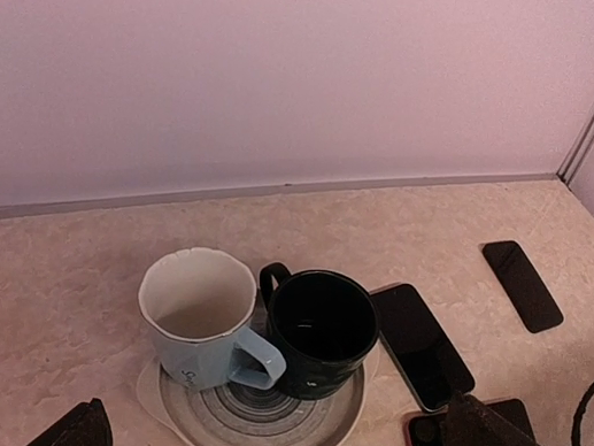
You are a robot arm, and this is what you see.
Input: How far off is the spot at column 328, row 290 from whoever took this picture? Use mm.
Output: Somewhere near 344 millimeters.
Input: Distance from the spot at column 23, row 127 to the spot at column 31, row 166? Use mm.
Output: Approximately 61 millimeters.
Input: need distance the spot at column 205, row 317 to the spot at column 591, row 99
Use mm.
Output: Best guess: 818 millimeters.
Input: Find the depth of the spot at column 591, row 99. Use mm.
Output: Approximately 649 millimeters.
